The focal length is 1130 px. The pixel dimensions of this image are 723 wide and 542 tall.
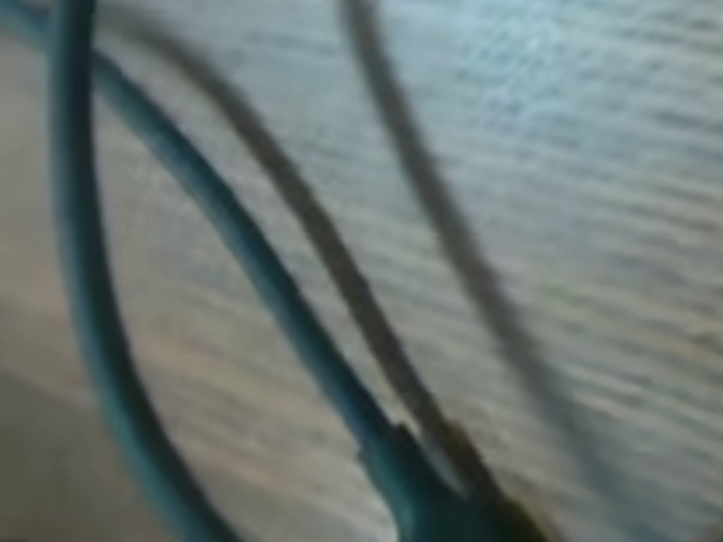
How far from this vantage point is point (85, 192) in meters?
0.156

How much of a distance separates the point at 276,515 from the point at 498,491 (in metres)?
0.034

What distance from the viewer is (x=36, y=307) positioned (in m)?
0.171

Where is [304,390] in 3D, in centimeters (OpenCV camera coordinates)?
(-0.6, 1.4, 14.2)

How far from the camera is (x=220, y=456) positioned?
15.3 cm

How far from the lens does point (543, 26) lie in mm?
114

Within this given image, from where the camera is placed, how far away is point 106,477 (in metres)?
0.167

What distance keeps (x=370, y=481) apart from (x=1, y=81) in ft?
0.260

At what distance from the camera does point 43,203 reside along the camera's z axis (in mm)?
167

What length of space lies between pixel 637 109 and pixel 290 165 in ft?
0.151

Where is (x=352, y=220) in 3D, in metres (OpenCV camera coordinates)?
(0.000, -0.006, 0.133)

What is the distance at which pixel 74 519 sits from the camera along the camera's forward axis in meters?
0.173

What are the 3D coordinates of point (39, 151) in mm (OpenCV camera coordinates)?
(-44, -17, 166)

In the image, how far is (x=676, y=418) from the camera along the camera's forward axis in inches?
4.40

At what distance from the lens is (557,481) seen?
0.398 feet

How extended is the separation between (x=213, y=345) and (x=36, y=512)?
0.155 feet

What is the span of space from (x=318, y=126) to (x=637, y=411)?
5.0 centimetres

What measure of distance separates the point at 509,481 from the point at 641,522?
0.016 meters
